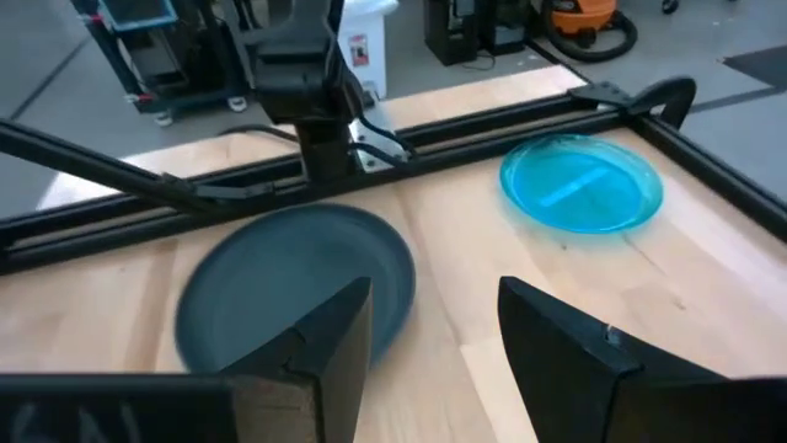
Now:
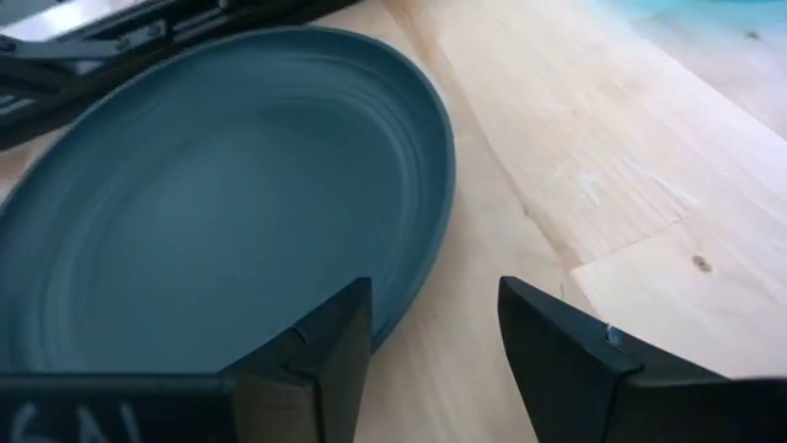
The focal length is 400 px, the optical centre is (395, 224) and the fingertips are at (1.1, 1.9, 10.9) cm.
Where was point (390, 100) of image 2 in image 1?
[390, 253]
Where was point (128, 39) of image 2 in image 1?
[251, 190]
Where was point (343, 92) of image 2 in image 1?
[367, 245]
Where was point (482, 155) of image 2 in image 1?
[431, 288]
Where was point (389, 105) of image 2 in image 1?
[387, 253]
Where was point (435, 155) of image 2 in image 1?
[407, 285]
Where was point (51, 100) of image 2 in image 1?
[200, 216]
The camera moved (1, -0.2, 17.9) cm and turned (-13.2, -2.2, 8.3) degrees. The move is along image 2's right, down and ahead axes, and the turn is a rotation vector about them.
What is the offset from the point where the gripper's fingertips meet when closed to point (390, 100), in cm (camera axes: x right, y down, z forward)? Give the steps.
Match in image 1: (390, 253)
Lens distortion: small
With the camera's turn undone = (390, 253) rotated by (13.2, 2.2, -8.3) degrees = (403, 160)
Parallax in y = 160 - 100 = 60 px
Pixels from centre = 160 - 224 = -64 px
Depth = (focal length * move down - pixels from centre * move ahead) / parallax = (400 * (-0.2) - (-64) * 17.9) / 60 = (-80 - (-1145.6)) / 60 = 1065.6 / 60 = 17.8 cm
Right of the camera = (x - centre x) * depth / focal length = (390 - 395) * 17.8 / 400 = -0.2 cm
Down from the camera = (y - centre y) * depth / focal length = (100 - 224) * 17.8 / 400 = -5.5 cm
From the fingertips = (right, down, depth) - fingertips = (-0.2, -5.5, 17.8) - (1.1, 1.9, 10.9) = (-1.3, -7.4, 6.9) cm
Is that point where the fingertips would close? no
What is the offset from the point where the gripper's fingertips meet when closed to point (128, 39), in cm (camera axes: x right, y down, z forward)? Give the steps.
Match in image 1: (251, 190)
Lens distortion: small
With the camera's turn undone = (251, 190) rotated by (13.2, 2.2, -8.3) degrees = (252, 116)
Parallax in x = 252 - 128 = 124 px
Pixels from centre = 252 - 395 = -143 px
Depth = (focal length * move right - pixels from centre * move ahead) / parallax = (400 * 1 - (-143) * 17.9) / 124 = (400 - (-2559.7)) / 124 = 2959.7 / 124 = 23.9 cm
Right of the camera ≈ -16.2 cm
Down from the camera ≈ -11.2 cm
From the fingertips = (right, down, depth) - fingertips = (-16.2, -11.2, 23.9) - (1.1, 1.9, 10.9) = (-17.3, -13.1, 13.0) cm
Is that point where the fingertips would close? no
